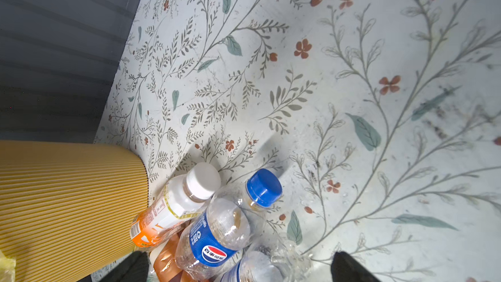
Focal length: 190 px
To line up with the blue-labelled bottle at (222, 231), the gripper should sidestep left.
The sideways direction that takes the gripper toward the orange-and-white bottle at (188, 189) is left.
